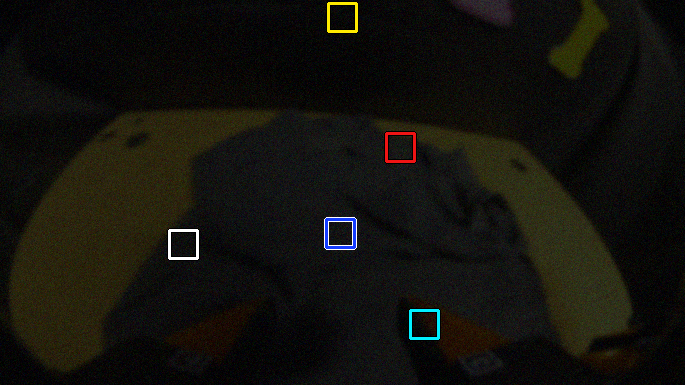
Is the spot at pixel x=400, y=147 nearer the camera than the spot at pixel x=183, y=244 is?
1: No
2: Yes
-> 1
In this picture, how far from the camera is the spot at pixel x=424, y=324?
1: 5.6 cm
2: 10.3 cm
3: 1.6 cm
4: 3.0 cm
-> 2
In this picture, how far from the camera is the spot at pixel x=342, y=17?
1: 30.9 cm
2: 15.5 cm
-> 1
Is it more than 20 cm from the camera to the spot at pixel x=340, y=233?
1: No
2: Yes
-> 2
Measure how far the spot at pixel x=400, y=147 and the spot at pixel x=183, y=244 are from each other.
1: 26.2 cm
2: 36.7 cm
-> 2
